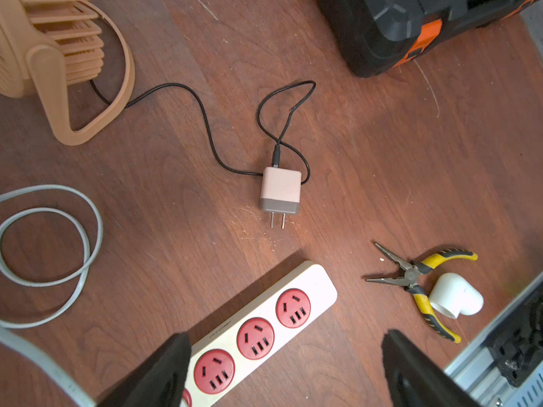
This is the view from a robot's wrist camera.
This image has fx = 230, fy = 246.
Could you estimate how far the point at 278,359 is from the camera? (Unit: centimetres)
25.1

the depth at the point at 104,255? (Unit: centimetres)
23.9

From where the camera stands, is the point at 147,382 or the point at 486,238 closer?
point at 147,382

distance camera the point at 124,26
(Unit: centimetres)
26.6

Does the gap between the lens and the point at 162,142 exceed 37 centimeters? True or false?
False

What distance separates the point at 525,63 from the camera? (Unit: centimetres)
35.6

